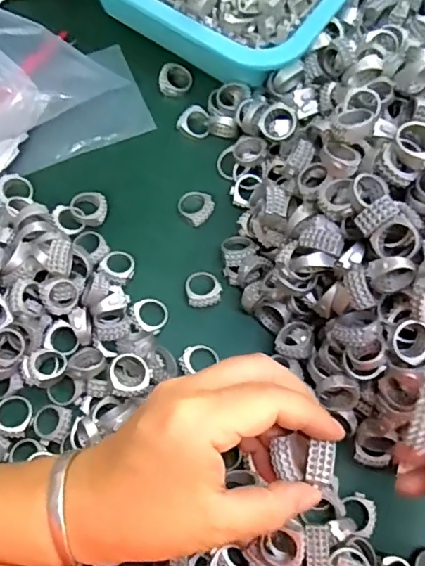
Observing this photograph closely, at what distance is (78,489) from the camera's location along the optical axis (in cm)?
22.3

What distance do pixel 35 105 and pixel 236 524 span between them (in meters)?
0.28

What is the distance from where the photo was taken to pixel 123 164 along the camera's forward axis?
1.288ft

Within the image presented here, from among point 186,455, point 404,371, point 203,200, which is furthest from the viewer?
point 203,200

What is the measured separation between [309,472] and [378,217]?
13.6cm

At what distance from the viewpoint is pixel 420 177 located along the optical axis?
0.29 m

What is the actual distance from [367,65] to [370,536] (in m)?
0.28

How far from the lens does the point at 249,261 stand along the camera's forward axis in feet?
1.15

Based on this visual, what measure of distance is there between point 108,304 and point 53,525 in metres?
0.14

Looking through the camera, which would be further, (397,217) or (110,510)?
(397,217)

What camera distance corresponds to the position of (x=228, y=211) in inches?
14.75

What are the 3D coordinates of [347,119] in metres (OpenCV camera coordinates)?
(0.077, -0.093, 0.310)

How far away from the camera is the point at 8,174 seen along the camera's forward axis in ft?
1.24

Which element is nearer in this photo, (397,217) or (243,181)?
(397,217)

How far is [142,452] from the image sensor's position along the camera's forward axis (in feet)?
0.70

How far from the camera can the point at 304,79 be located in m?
0.38

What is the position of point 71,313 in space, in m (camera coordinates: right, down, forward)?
(-0.087, 0.019, 0.330)

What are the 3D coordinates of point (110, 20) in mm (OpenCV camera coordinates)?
(-78, -202, 420)

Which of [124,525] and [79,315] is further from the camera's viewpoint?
[79,315]

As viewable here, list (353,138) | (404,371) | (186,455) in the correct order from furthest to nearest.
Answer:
(353,138)
(404,371)
(186,455)

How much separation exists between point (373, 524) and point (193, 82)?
326 millimetres

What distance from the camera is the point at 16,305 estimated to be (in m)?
0.32

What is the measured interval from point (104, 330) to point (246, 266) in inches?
3.93
